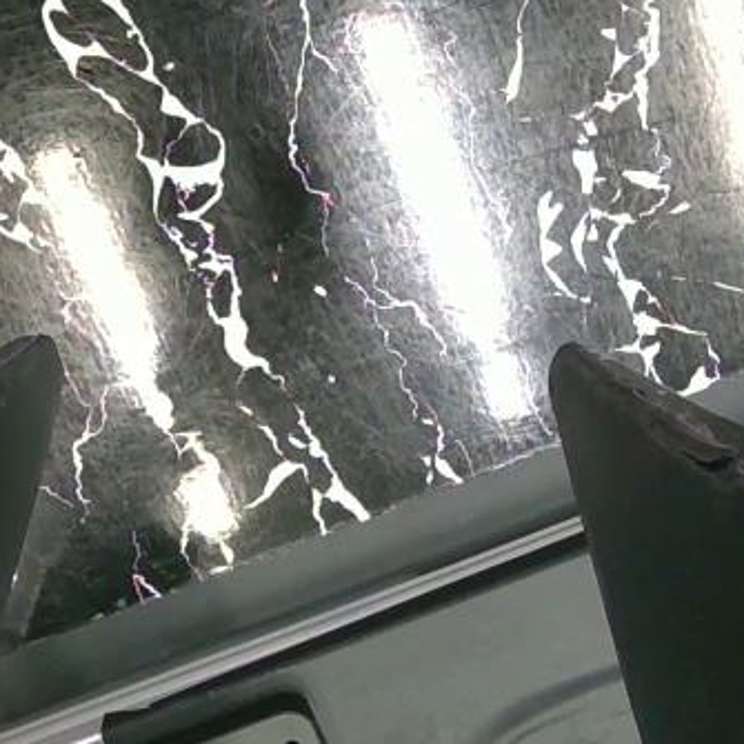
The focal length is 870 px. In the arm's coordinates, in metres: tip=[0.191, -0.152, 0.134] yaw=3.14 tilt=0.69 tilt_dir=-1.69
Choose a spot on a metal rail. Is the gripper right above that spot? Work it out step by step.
Metal rail: at (336, 602)
Spot straight below the gripper: (270, 242)
Offset right in the picture: about 0.024 m
Offset up in the picture: about -0.135 m
Picture right, in the arm's axes = (cos(yaw), sin(yaw)) = (cos(3.14), sin(3.14)) = (-1.000, 0.002)
Picture up, in the arm's axes = (-sin(yaw), cos(yaw)) = (-0.002, -1.000)
Move = offset right * picture right + offset up * picture up = 0.024 * (-1.000, 0.002) + (-0.135) * (-0.002, -1.000) = (-0.024, 0.135) m
New position = tip + move = (0.191, -0.152) + (-0.024, 0.135) = (0.167, -0.017) m
Length of the move = sqrt((-0.024)^2 + 0.135^2) = 0.137 m
Lined up (within 0.02 m)? 0.137 >= 0.02, so no
